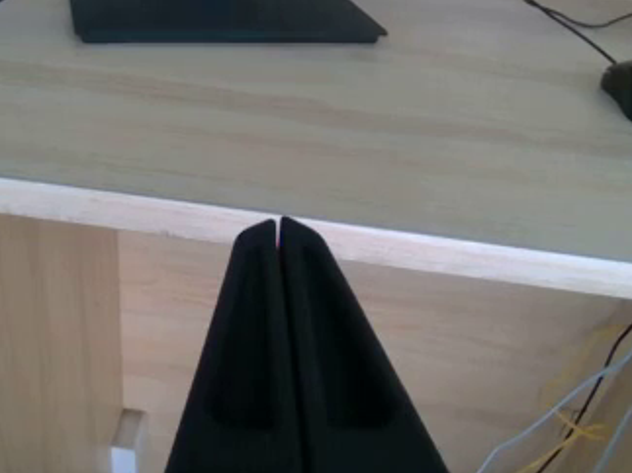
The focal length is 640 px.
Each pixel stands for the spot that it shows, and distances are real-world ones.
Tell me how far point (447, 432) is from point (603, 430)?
0.717ft

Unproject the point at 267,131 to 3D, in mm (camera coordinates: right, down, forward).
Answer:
(-28, -54, 334)

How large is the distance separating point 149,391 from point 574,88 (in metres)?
0.768

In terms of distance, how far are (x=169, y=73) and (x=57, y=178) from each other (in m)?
0.142

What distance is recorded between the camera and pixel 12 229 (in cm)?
46.1

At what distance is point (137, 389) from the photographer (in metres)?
0.980

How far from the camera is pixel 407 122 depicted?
37.2 cm

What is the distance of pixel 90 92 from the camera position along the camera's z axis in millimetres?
343

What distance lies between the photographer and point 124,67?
379mm

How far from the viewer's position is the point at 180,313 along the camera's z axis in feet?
2.926

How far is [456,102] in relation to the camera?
40.7 cm

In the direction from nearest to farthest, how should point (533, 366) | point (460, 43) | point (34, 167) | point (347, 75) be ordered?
point (34, 167) < point (347, 75) < point (460, 43) < point (533, 366)

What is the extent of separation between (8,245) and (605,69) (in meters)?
0.456

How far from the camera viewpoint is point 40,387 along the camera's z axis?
1.853ft

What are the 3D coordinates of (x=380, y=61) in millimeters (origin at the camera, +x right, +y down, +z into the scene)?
(40, -118, 449)

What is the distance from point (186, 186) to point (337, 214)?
0.066 m

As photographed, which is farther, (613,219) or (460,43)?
(460,43)

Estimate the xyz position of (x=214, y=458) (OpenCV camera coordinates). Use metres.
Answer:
(-0.012, 0.025, 0.069)

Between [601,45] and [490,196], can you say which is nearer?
[490,196]

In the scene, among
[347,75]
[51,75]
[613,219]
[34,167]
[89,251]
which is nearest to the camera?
[34,167]

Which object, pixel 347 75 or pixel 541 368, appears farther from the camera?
pixel 541 368

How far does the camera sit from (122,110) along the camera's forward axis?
1.083 feet

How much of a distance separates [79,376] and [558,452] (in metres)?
0.748
